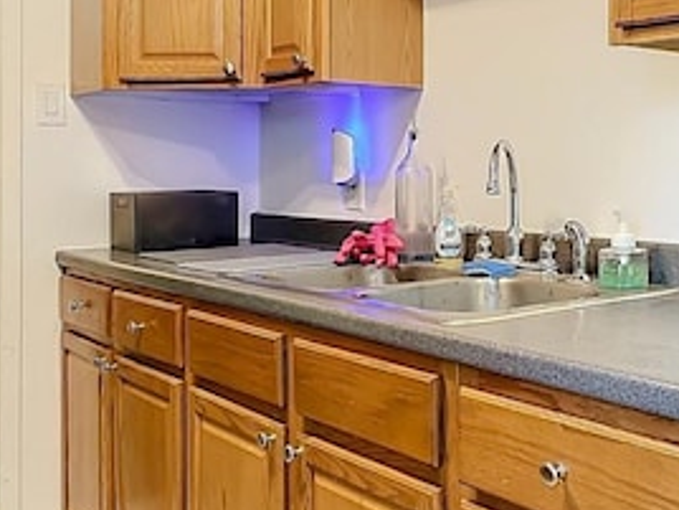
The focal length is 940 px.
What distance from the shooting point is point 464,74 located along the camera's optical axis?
87.4 inches

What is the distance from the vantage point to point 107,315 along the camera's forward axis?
2456 millimetres

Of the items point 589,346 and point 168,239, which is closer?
point 589,346

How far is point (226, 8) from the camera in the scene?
2451 mm

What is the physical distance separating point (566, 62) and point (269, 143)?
4.25 feet

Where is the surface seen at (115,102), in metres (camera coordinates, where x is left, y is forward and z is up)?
(0.63, 2.83, 0.45)

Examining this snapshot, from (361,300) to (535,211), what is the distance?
56 centimetres

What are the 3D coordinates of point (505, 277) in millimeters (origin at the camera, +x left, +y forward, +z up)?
(-342, 1915, -47)

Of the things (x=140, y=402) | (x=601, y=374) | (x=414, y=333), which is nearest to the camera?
(x=601, y=374)

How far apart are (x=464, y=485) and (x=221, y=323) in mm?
729

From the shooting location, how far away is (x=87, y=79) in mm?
2658

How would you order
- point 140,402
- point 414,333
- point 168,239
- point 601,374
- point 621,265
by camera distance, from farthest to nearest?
point 168,239 → point 140,402 → point 621,265 → point 414,333 → point 601,374

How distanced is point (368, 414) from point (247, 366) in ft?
1.30

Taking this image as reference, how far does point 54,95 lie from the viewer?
2.75m

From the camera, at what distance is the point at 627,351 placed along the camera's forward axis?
45.2 inches

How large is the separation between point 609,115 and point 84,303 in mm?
1483

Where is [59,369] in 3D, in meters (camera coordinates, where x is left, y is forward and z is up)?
(0.75, 2.82, -0.30)

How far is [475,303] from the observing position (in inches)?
76.0

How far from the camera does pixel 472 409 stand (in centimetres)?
128

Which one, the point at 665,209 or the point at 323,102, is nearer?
the point at 665,209

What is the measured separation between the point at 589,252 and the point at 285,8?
0.98 m

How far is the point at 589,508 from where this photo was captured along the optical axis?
1.11 meters
